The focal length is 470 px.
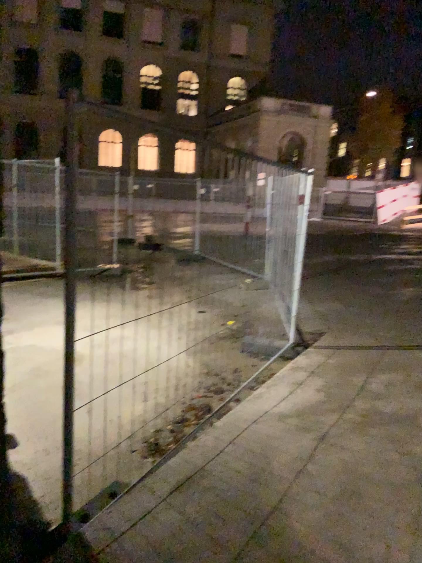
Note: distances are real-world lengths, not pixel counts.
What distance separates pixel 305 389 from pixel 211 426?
3.69ft

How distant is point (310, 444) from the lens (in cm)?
288

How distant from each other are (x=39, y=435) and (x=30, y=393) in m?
0.67

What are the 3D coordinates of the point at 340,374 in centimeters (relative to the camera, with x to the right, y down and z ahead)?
(120, 91, 432)

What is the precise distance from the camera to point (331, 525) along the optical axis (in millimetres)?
2119

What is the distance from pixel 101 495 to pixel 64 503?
0.34 meters

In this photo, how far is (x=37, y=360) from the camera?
4.35m

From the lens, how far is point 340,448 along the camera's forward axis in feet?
9.38

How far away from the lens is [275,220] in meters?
4.15

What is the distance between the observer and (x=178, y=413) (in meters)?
3.36

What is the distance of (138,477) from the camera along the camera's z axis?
2.41 meters

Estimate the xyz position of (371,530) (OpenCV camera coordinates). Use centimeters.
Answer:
(73, 115, 212)

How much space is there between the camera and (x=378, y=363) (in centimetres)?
472

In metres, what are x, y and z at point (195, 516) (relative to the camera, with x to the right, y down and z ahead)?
(-0.06, 1.07, 2.07)

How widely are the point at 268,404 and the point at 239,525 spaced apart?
4.78 ft

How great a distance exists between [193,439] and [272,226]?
203cm

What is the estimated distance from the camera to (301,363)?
4594 mm
